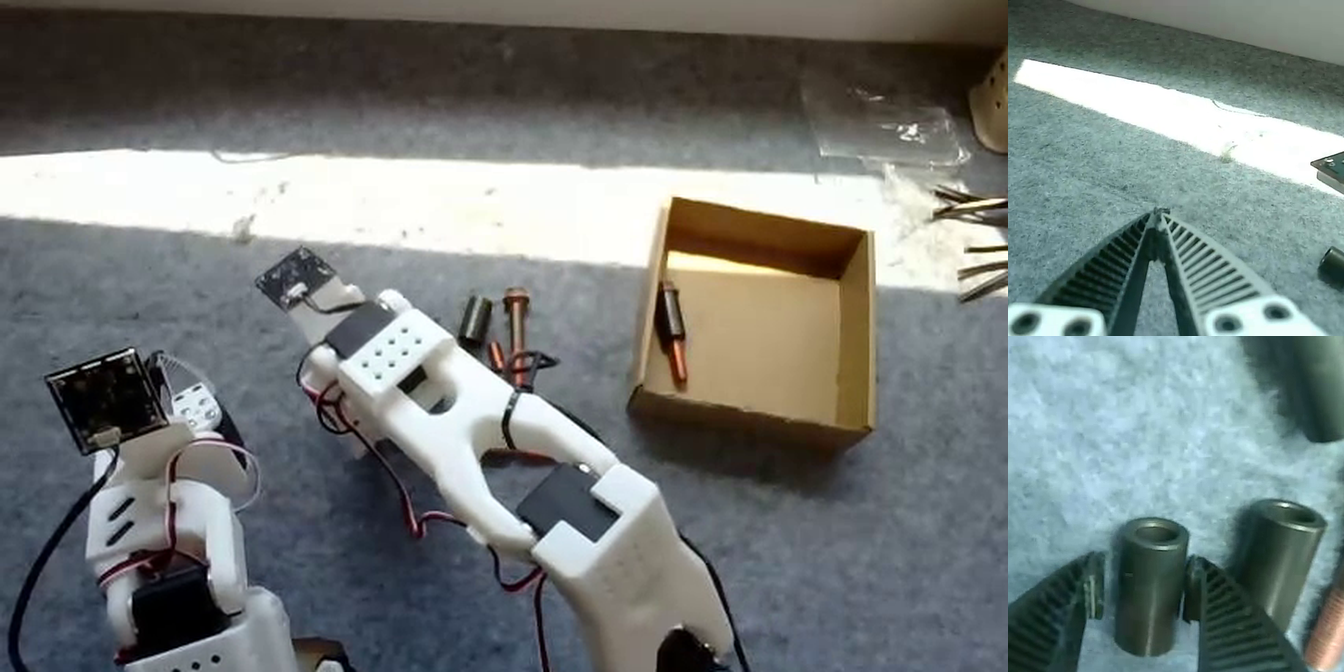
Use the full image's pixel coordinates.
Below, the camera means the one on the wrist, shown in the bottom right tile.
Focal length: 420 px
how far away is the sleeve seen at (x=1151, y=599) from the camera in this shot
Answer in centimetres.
Maybe 10.7 cm.
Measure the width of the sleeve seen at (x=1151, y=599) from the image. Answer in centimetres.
1.8 cm wide.
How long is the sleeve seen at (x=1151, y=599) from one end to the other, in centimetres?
3.8 cm end to end.
